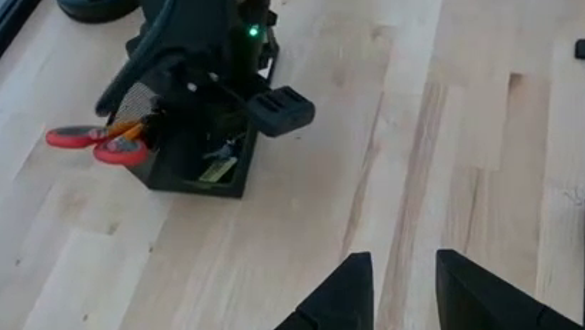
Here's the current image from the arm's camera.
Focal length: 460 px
**What's the depth of the point at (66, 136) in this frame? Tell me briefly.**
37.6 cm from the camera.

**Camera-wise, the point at (384, 316) or the point at (540, 59), which is closer? Tell me briefly.**
The point at (384, 316), by the look of it.

**At what distance from the camera does the point at (149, 227) appear? Tell me briefly.**
Depth: 50.4 cm.

